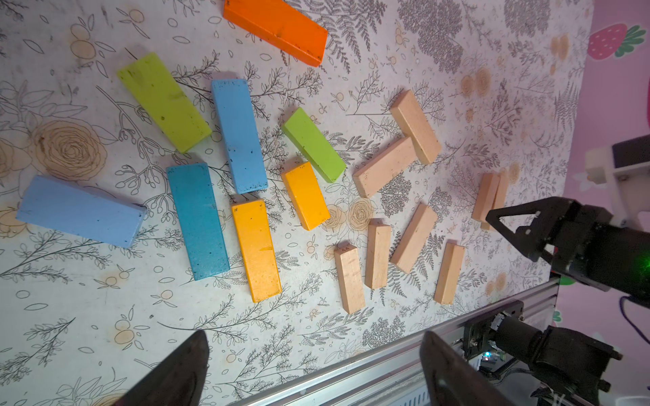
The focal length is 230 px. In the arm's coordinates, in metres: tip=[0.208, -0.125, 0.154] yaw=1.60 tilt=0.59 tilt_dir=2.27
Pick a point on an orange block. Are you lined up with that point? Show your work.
Orange block: at (276, 29)
Spot straight below the gripper: (252, 254)
Error right in the image ~ 0.026 m
Error up in the image ~ 0.183 m
Image right, in the arm's axes = (cos(yaw), sin(yaw)) = (cos(1.60), sin(1.60)) = (-0.029, 1.000)
Image up, in the arm's axes = (-sin(yaw), cos(yaw)) = (-1.000, -0.029)
Move = error right * image right + error up * image up = 0.026 * (-0.029, 1.000) + 0.183 * (-1.000, -0.029) = (-0.184, 0.021) m
New position = tip + move = (0.208, -0.125) + (-0.184, 0.021) = (0.024, -0.104) m
Distance to move = sqrt((-0.184)**2 + 0.021**2) = 0.185 m
Lined up (within 0.02 m)? 0.185 >= 0.02, so no
